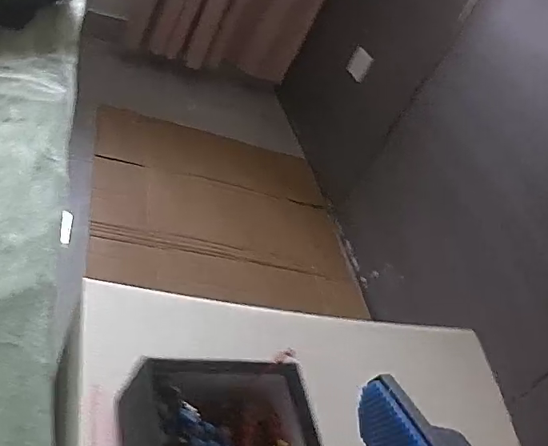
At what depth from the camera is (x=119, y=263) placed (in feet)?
3.168

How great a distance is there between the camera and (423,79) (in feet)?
3.960

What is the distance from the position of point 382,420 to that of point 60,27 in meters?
0.712

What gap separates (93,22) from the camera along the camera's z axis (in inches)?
61.50

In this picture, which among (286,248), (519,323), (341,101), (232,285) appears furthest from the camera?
(341,101)

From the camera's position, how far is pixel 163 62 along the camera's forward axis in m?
1.704

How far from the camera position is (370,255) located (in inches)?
50.52

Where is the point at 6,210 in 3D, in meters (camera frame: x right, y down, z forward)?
(-0.216, -0.011, 0.357)

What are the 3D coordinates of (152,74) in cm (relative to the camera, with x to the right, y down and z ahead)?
(-40.3, -51.4, 160.3)

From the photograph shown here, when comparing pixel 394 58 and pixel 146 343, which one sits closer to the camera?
pixel 146 343

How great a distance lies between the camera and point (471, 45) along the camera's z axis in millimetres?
1067

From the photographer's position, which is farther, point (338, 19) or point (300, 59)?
point (300, 59)

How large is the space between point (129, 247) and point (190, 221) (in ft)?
0.638

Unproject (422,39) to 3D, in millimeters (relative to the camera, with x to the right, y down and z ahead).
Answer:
(417, -482, 1217)

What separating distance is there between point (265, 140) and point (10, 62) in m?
1.140

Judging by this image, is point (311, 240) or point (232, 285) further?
point (311, 240)

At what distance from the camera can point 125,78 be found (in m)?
1.507

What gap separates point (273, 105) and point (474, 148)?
0.978 meters

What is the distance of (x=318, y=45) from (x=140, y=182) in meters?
0.888

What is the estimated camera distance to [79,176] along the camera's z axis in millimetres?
1085

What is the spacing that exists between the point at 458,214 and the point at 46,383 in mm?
958

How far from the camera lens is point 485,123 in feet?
3.329

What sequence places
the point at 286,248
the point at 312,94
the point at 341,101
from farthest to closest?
1. the point at 312,94
2. the point at 341,101
3. the point at 286,248
